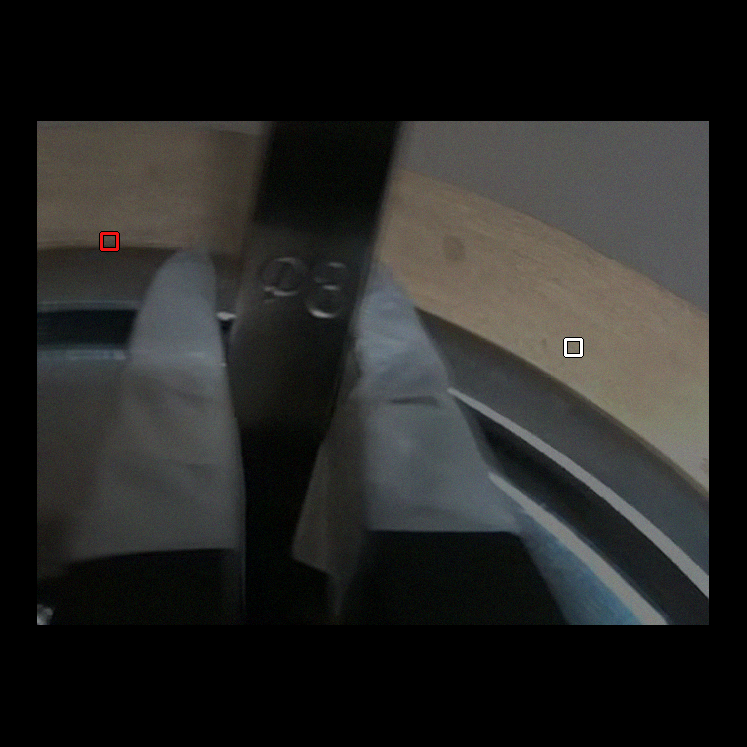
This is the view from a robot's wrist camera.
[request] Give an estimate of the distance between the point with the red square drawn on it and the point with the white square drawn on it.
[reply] about 82 millimetres
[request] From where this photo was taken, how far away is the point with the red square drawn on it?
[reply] about 135 millimetres
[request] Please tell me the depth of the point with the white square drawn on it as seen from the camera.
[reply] about 146 millimetres
